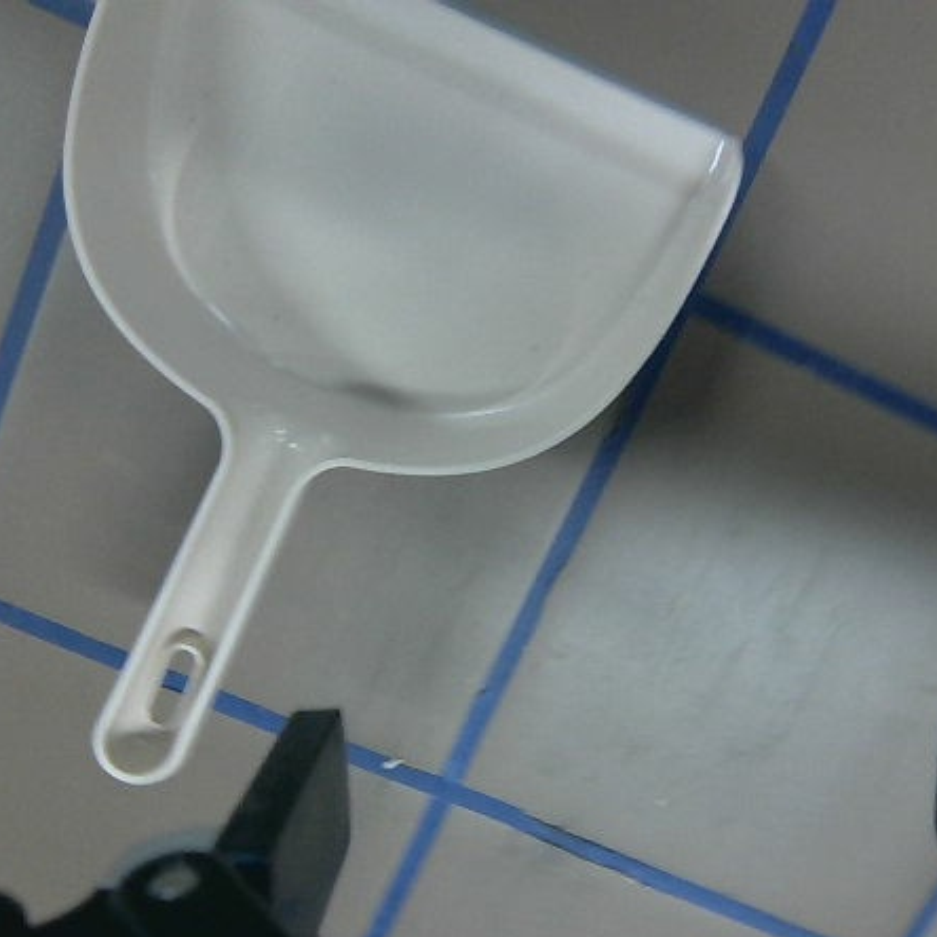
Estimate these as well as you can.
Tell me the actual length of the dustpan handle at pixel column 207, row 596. Approximately 12.5 centimetres.
